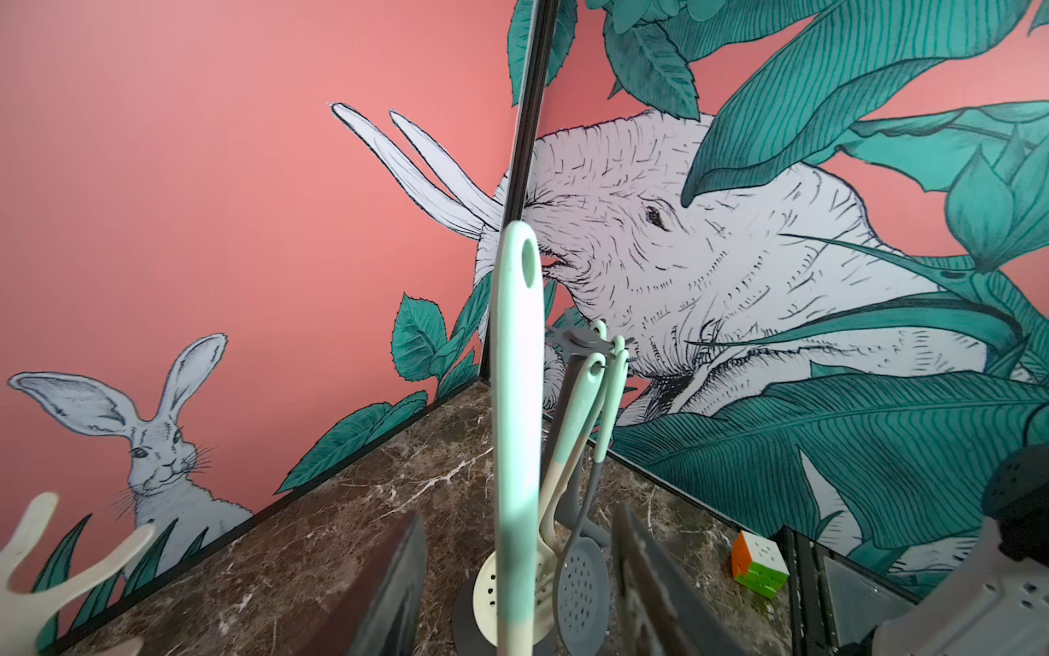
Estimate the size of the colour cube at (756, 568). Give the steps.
Physical size ≈ 8.2 cm
Edge pixels: (747, 587), (771, 540)
Apparent size = √((771 − 747)² + (587 − 540)²) = 53 px
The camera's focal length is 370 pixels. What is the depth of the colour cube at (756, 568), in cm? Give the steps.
Distance from the camera = focal length × physical size / apparent size = 370 × 8.2 / 53 = 57.2 cm
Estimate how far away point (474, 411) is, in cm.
86.3
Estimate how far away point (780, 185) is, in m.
0.608
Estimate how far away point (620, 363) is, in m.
0.306
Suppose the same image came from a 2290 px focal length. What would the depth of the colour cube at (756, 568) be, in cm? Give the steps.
Distance from the camera = focal length × physical size / apparent size = 2290 × 8.2 / 53 = 354.3 cm
